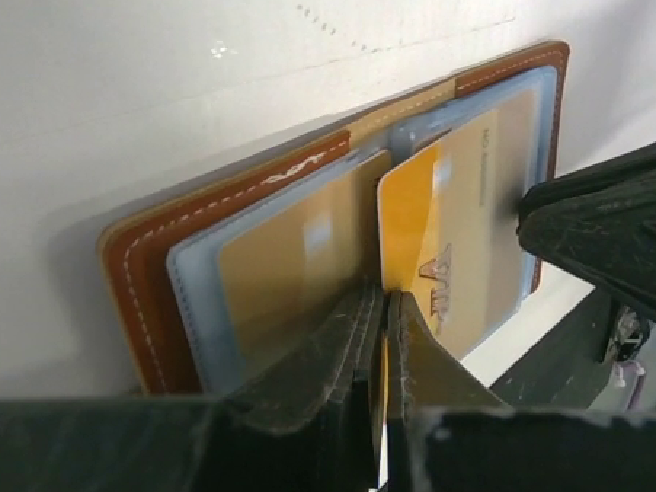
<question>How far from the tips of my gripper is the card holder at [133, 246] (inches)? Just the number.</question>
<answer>2.7</answer>
